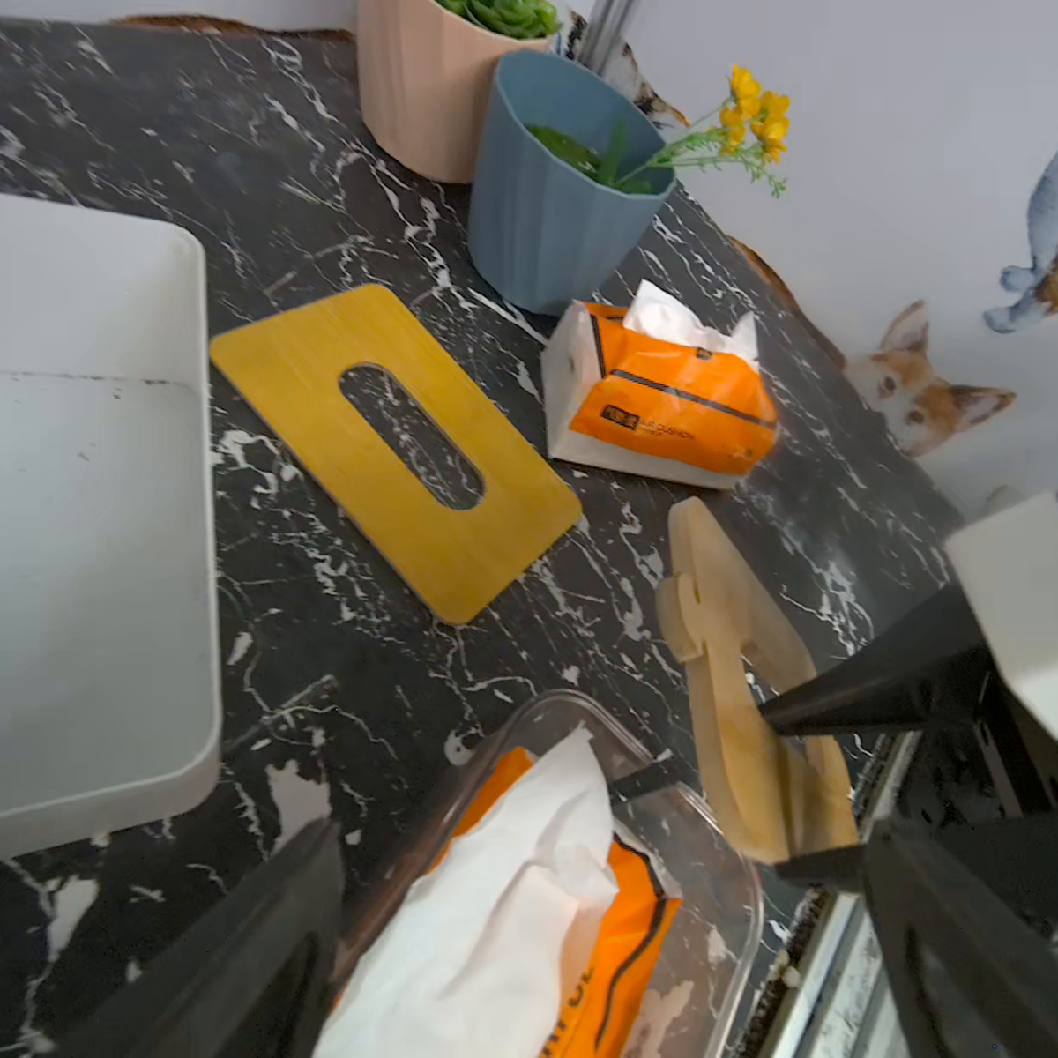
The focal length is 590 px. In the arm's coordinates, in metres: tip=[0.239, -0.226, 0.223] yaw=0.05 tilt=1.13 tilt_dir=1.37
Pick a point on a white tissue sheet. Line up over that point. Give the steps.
White tissue sheet: pixel (476, 953)
Spot straight below the gripper: (447, 893)
Offset right in the picture ≈ 0.015 m
Offset up in the picture ≈ -0.014 m
Picture right, in the arm's axes = (cos(yaw), sin(yaw)) = (cos(0.05), sin(0.05)) = (0.999, 0.050)
Picture up, in the arm's axes = (-sin(yaw), cos(yaw)) = (-0.050, 0.999)
Move = offset right × picture right + offset up × picture up = 0.015 × (0.999, 0.050) + (-0.014) × (-0.050, 0.999) = (0.016, -0.013) m
New position = tip + move = (0.239, -0.226) + (0.016, -0.013) = (0.255, -0.239) m
Length of the move = √(0.016² + (-0.013)²) = 0.021 m
Lined up before the move (within 0.02 m)? 0.021 ≥ 0.02, so no
